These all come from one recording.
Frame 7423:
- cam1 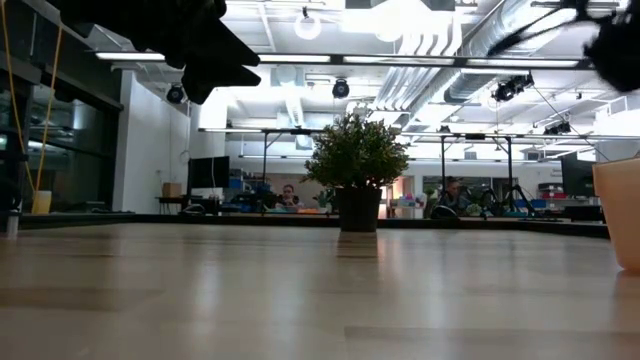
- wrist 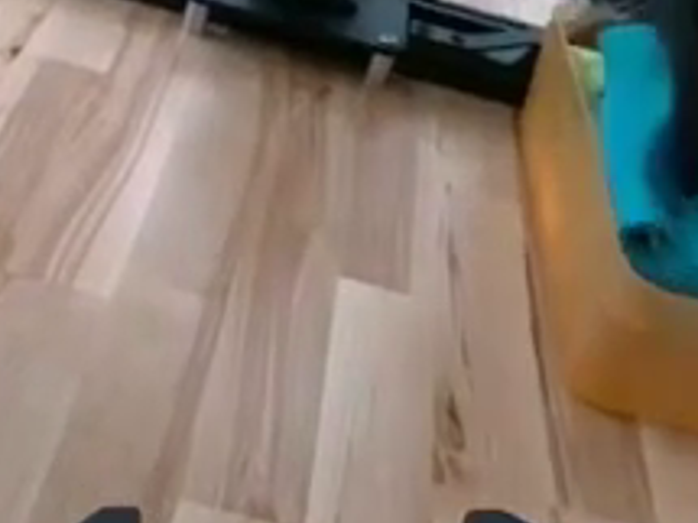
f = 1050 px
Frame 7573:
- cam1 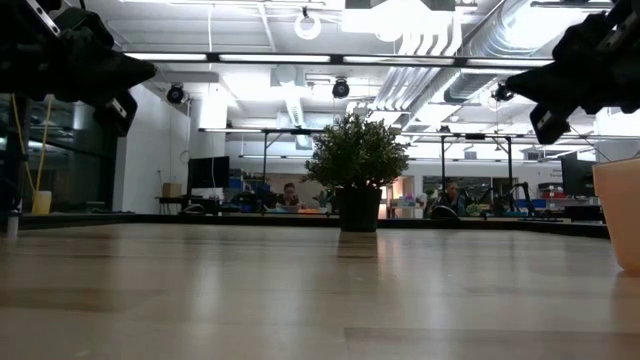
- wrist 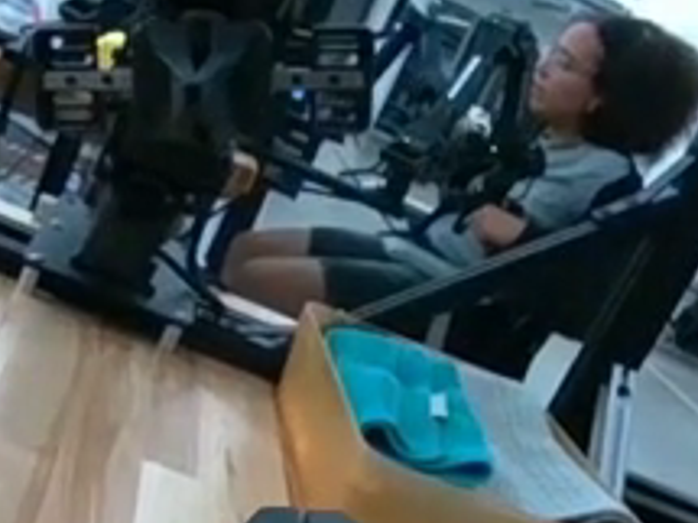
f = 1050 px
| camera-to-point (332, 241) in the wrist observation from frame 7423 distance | 493 millimeters |
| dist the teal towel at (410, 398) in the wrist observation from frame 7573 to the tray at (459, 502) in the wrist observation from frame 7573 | 112 millimeters |
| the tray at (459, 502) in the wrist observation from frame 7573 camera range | 539 millimeters |
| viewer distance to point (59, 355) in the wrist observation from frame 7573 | 646 millimeters |
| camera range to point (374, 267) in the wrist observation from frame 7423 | 489 millimeters |
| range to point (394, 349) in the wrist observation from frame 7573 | 700 millimeters |
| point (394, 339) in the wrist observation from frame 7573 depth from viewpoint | 729 millimeters |
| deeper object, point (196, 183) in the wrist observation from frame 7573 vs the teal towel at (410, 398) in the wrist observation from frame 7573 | point (196, 183) in the wrist observation from frame 7573 |
